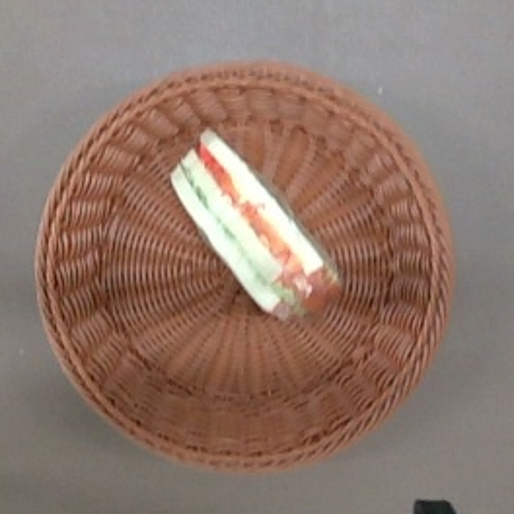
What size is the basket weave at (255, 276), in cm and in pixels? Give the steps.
True size ~ 29.0 cm
Edge pixels: (100, 121), (390, 412)
Apparent size = sqrt((390 - 100)**2 + (412 - 121)**2) = 411 px
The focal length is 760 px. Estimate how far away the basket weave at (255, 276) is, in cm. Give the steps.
Depth = focal length * true size / apparent size = 760 * 29.0 / 411 = 53.6 cm
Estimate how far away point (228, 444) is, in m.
0.569
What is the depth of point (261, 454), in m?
0.564
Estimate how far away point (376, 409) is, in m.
0.548
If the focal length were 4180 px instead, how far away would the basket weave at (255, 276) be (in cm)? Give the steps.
Depth = focal length * true size / apparent size = 4180 * 29.0 / 411 = 294.9 cm
